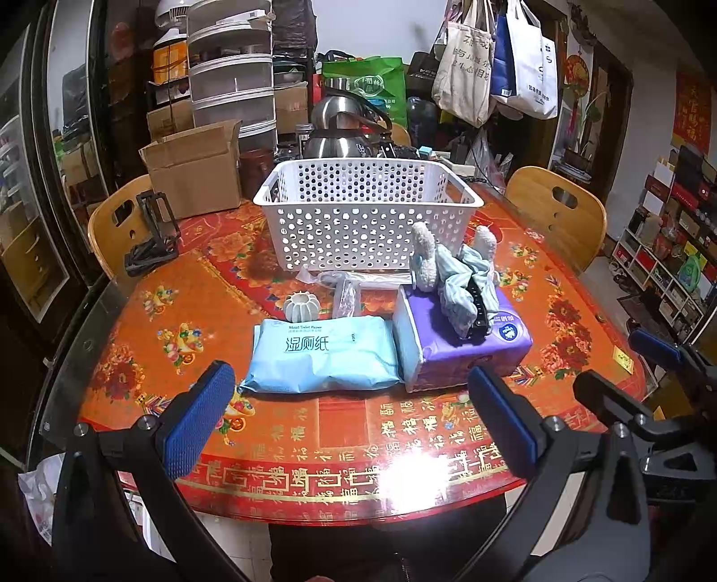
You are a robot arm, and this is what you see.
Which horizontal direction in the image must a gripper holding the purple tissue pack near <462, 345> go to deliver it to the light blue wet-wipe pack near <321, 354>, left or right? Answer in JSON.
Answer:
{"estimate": "left"}
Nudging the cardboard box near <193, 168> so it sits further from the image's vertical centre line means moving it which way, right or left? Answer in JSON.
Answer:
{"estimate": "left"}
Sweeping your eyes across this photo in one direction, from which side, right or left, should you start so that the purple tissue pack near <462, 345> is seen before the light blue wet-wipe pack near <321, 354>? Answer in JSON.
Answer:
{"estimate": "right"}
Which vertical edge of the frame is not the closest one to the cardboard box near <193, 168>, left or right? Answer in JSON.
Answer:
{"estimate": "right"}
